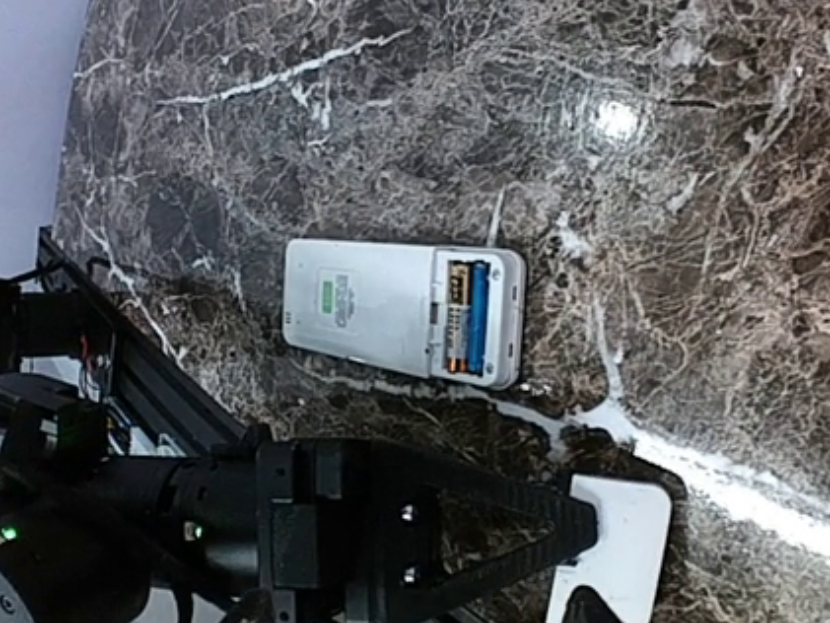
The white remote control vs. the batteries: which is farther from the gripper fingertips?
a: the white remote control b: the batteries
=> a
Looking at the picture, is the white remote control down or up from the flat white battery cover near column 622, row 558? Just say which.
a: down b: up
=> b
right or left: gripper position relative to the flat white battery cover near column 622, row 558 in the photo?
a: right b: left
=> b
